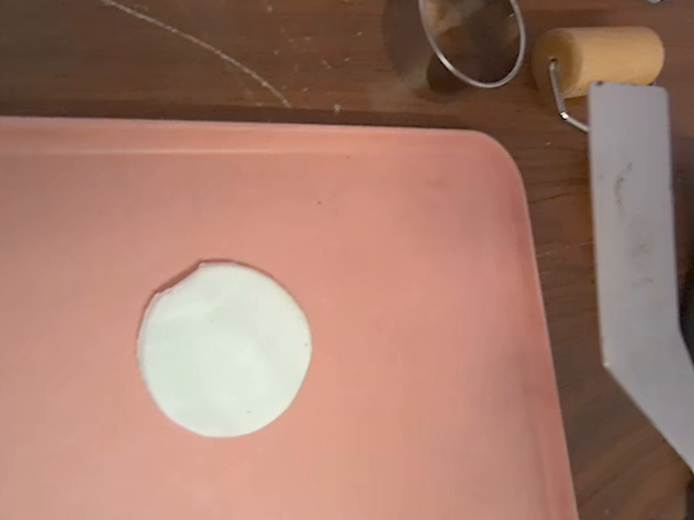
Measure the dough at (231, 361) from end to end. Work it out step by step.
Actual size ≈ 6.6 cm
Edges: (178, 282), (272, 421)
Size in the image = √((272 - 178)² + (421 - 282)²) = 168 px
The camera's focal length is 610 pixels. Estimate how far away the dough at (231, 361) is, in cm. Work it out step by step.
Distance from the camera = focal length · actual size / size in the image = 610 · 6.6 / 168 = 24.0 cm
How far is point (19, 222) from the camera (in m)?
0.214
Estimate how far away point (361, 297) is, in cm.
29.0
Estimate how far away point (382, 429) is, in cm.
28.5
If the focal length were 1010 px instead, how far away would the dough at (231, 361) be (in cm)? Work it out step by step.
Distance from the camera = focal length · actual size / size in the image = 1010 · 6.6 / 168 = 39.7 cm
